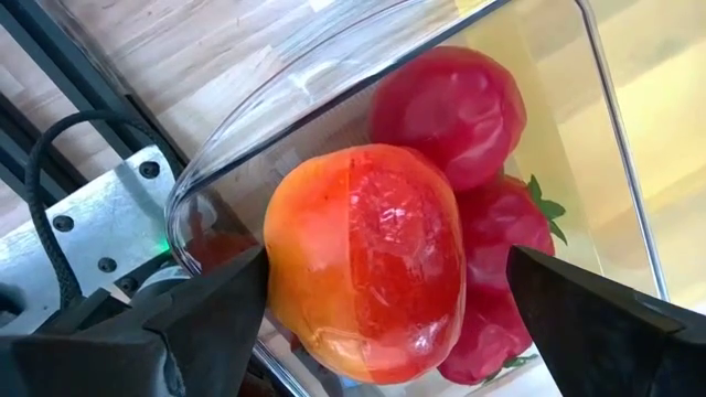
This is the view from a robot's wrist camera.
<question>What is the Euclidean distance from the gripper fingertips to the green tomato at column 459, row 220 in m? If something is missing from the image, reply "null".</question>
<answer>null</answer>
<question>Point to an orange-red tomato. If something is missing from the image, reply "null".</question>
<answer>column 370, row 259</answer>
